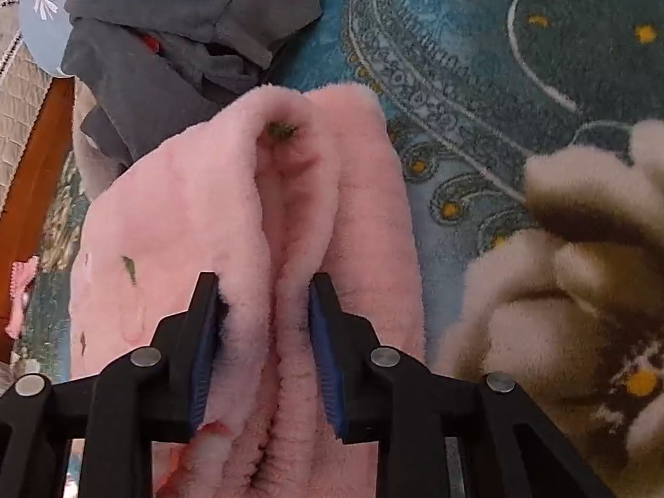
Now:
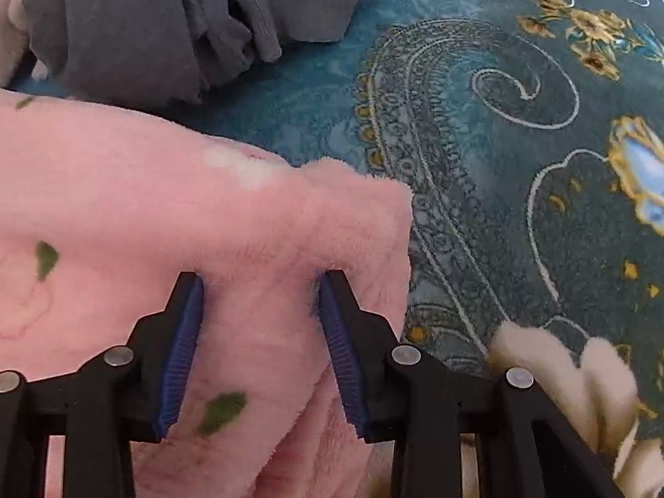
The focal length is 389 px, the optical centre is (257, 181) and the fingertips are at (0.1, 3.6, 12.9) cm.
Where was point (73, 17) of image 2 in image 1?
[115, 119]
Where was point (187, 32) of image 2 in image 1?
[189, 85]
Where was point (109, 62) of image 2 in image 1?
[155, 133]
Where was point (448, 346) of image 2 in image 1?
[482, 208]
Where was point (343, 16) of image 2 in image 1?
out of view
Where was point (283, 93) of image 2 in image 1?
[298, 82]
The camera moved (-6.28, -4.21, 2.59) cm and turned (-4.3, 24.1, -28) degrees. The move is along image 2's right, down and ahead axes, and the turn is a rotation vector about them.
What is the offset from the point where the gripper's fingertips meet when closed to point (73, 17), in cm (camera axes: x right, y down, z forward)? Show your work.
Same point in image 1: (115, 119)
Lens distortion: too large to triangulate
Depth ≈ 17.8 cm
Right of the camera ≈ -9.9 cm
Down from the camera ≈ -8.8 cm
Offset = (right, down, depth) - fingertips = (-9.9, -8.8, 17.8) - (0.1, 3.6, 12.9) = (-10.0, -12.4, 4.9) cm
Between the fingers? no
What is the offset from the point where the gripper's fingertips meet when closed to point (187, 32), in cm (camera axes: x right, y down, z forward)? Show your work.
Same point in image 1: (189, 85)
Lens distortion: small
Without the rotation = (189, 85) rotated by (4.3, -24.1, 28) degrees = (74, -32)
Disparity in x = 74 - 187 = -113 px
Pixels from centre = 74 - 257 = -183 px
Depth = (focal length * move right - pixels from centre * move ahead) / disparity = (389 * (-6.28) - (-183) * 2.59) / (-113) = (-2442.92 - (-473.97)) / (-113) = -1968.95 / (-113) = 17.4 cm
Right of the camera ≈ -3.4 cm
Down from the camera ≈ -7.1 cm
Offset = (right, down, depth) - fingertips = (-3.4, -7.1, 17.4) - (0.1, 3.6, 12.9) = (-3.5, -10.7, 4.5) cm
Between the fingers? no
